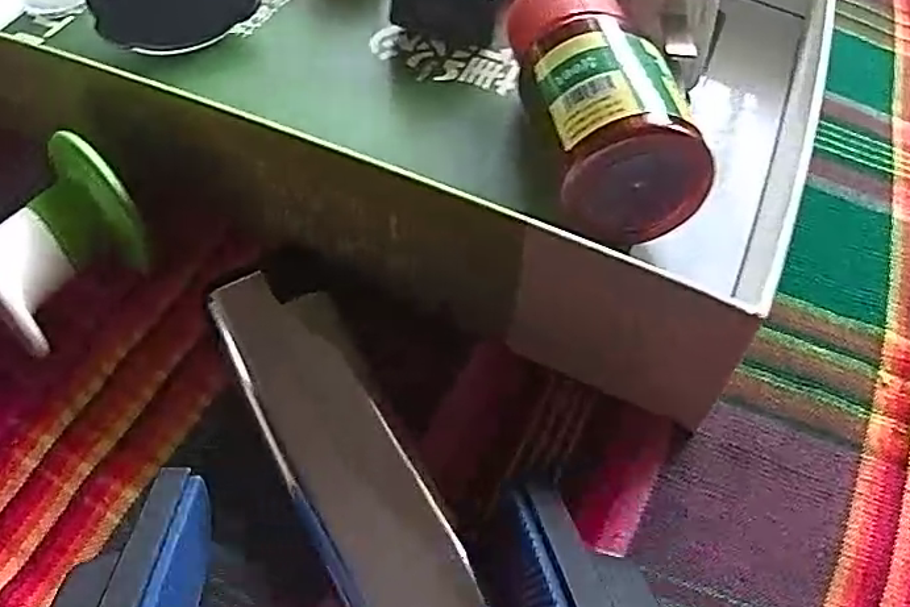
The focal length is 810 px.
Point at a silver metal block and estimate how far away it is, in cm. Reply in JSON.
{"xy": [350, 457], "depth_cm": 12.6}
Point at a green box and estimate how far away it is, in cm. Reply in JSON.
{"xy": [378, 221], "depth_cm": 13.5}
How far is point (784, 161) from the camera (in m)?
0.146
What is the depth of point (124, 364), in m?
0.151
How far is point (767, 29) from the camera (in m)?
0.197
